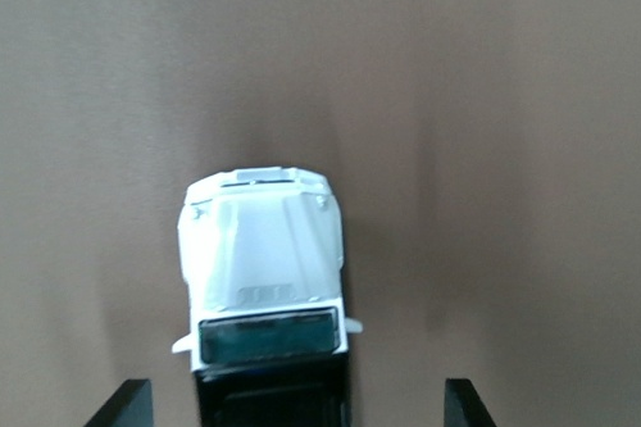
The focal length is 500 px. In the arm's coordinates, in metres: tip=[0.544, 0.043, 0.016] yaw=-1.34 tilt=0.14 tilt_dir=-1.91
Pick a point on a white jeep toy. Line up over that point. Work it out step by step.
White jeep toy: at (269, 336)
Where the gripper would land: (299, 388)
Gap right in the image ≈ -0.009 m
Gap up in the image ≈ 0.027 m
Image right, in the arm's axes = (cos(yaw), sin(yaw)) = (cos(-1.34), sin(-1.34)) = (0.229, -0.973)
Image up, in the arm's axes = (-sin(yaw), cos(yaw)) = (0.973, 0.229)
Move = gap right * image right + gap up * image up = -0.009 * (0.229, -0.973) + 0.027 * (0.973, 0.229) = (0.024, 0.015) m
New position = tip + move = (0.544, 0.043) + (0.024, 0.015) = (0.568, 0.058) m
Distance to move = sqrt(0.024^2 + 0.015^2) = 0.028 m
Lined up to begin with (within 0.02 m)? 0.028 >= 0.02, so no
